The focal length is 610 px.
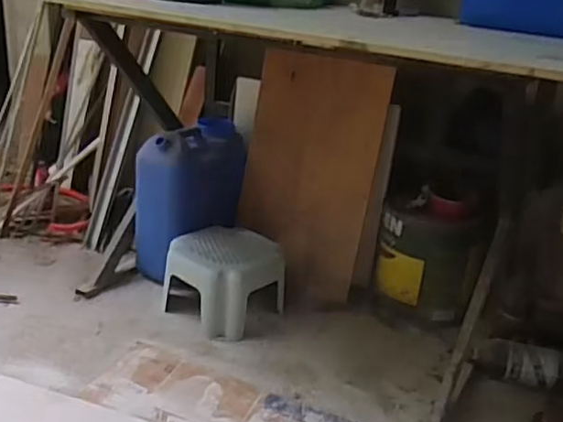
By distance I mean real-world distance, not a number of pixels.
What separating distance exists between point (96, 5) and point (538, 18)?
3.045 feet

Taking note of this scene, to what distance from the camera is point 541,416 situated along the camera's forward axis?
1282 millimetres

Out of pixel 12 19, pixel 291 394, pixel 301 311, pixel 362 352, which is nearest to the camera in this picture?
pixel 291 394

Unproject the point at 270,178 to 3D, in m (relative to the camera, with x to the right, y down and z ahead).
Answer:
(-0.032, -0.093, 1.720)

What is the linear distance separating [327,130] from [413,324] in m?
0.562

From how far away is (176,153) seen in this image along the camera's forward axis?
1.572m

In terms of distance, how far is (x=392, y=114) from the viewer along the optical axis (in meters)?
1.573

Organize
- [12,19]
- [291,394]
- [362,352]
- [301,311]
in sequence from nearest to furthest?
1. [291,394]
2. [362,352]
3. [301,311]
4. [12,19]

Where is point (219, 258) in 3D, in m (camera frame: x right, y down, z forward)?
(-0.152, 0.116, 1.479)

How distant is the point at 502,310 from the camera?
1449mm

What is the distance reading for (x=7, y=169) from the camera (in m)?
2.167

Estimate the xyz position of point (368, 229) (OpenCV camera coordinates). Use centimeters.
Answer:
(23.2, 4.9, 164.1)

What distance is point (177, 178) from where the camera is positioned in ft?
5.202

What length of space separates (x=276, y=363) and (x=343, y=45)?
0.774 metres

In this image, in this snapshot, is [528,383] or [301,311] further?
[301,311]

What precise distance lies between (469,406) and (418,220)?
18.85 inches

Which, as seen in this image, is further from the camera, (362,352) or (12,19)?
(12,19)

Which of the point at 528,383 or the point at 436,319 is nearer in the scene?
the point at 528,383

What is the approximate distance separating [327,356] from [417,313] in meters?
0.297

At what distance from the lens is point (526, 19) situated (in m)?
1.318

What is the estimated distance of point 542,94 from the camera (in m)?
1.390

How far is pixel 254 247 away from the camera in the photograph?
1.554 metres

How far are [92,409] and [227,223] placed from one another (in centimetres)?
65.9
